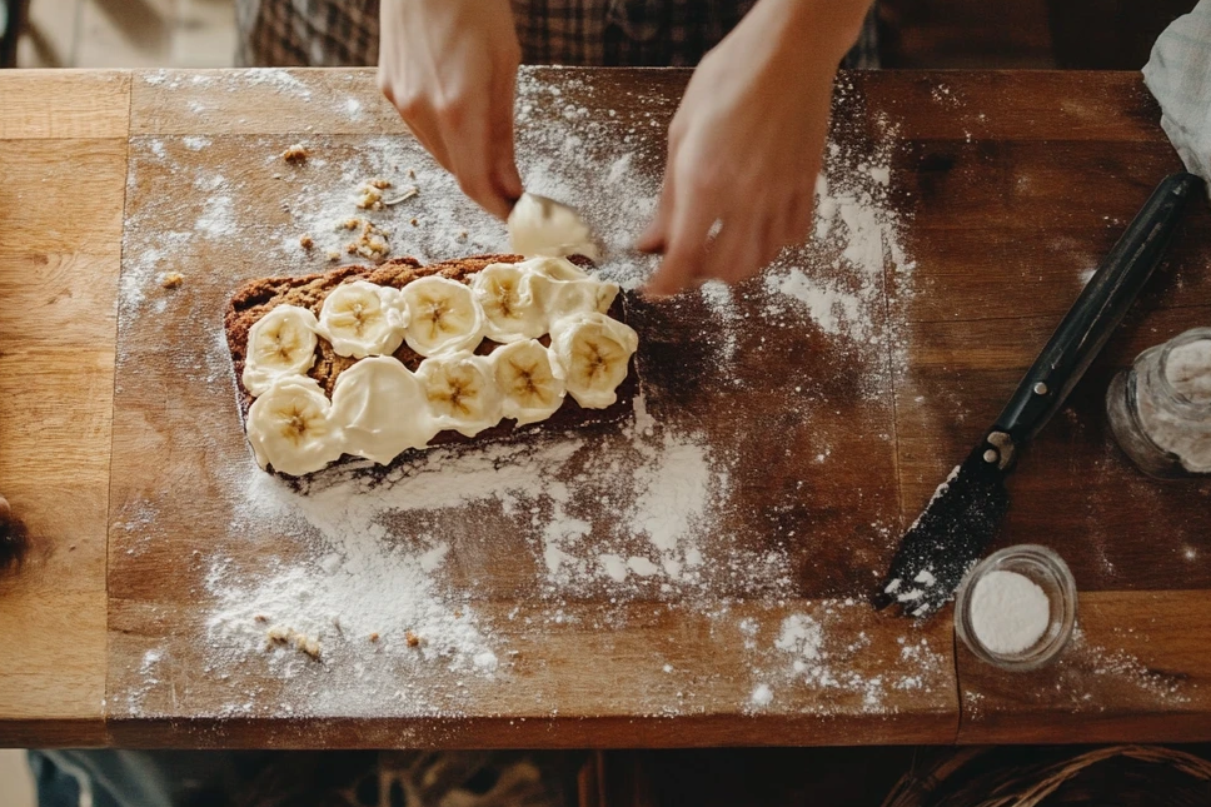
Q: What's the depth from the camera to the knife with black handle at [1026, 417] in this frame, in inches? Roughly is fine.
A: I'd estimate 27 inches.
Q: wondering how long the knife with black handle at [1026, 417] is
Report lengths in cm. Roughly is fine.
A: I'd guess 27 centimetres.
